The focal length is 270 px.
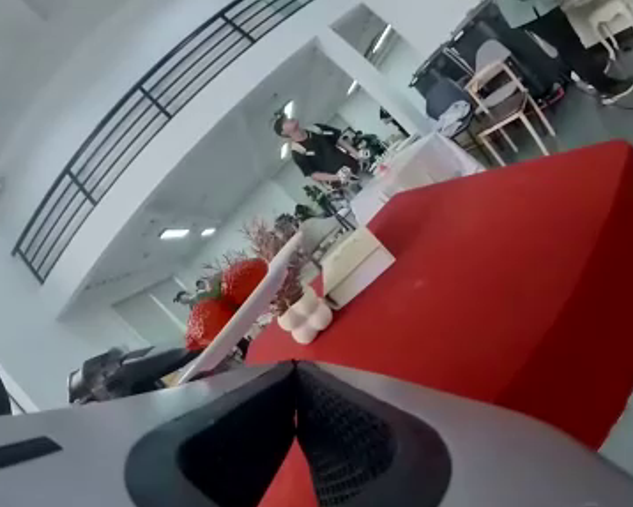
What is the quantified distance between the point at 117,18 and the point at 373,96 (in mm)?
3833

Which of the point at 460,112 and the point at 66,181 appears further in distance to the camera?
the point at 66,181

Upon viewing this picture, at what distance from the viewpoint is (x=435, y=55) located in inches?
93.21

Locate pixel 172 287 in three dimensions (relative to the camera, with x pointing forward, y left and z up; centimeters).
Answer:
(495.7, 289.5, -70.9)

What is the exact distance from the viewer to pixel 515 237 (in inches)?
11.26

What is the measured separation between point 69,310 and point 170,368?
4484 mm

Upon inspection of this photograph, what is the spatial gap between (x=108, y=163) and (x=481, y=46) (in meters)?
4.238

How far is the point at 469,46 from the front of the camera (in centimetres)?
183.3

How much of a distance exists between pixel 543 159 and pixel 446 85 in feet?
8.147

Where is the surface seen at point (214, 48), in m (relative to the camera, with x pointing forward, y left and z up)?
(2.817, 1.322, 2.709)

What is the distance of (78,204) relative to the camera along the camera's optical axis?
273.1 cm

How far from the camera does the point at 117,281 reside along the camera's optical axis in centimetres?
412.5

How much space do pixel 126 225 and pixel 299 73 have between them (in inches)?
127.59

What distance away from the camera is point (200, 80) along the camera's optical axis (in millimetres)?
2856

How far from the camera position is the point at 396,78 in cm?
378.2

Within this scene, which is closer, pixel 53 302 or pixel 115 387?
pixel 115 387

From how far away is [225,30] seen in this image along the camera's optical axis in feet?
9.236

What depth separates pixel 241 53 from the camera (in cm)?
279.6

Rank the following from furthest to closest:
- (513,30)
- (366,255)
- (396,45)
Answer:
(396,45), (513,30), (366,255)

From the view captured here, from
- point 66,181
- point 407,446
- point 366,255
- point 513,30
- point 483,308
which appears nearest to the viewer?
point 407,446

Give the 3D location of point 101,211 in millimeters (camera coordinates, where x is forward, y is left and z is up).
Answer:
(2690, 2636, 492)

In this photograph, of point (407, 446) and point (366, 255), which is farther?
point (366, 255)

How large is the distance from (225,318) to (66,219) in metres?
4.180
